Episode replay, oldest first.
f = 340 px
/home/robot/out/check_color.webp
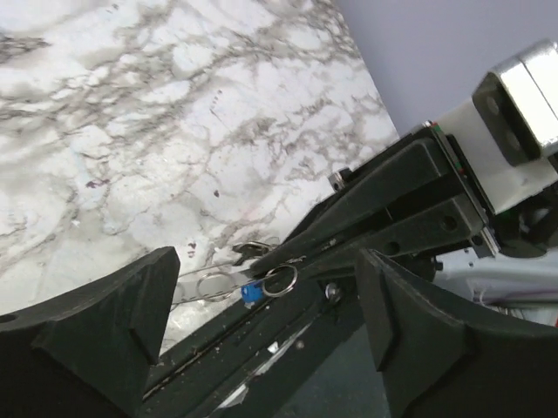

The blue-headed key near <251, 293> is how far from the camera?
About 203 mm.

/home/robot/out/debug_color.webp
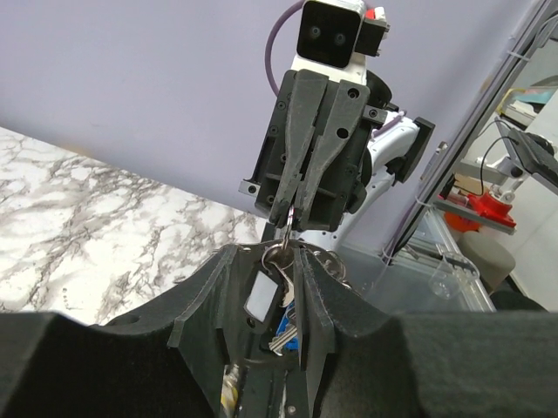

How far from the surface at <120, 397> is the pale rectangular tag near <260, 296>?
About 131 mm.

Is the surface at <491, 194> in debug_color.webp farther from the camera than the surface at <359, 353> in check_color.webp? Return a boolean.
True

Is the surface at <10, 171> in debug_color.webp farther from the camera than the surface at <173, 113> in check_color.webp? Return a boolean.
True

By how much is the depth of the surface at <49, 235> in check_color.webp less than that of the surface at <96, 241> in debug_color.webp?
267 mm.

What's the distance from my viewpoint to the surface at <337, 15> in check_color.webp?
About 701 mm.

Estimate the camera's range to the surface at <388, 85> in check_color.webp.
About 727 mm.

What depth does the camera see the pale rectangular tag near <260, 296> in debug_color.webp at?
About 182 mm.

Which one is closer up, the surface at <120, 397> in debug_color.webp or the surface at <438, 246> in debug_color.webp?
The surface at <120, 397> in debug_color.webp.

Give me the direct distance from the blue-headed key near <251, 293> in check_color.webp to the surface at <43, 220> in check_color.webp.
About 277 mm.

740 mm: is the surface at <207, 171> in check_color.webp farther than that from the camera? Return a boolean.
False

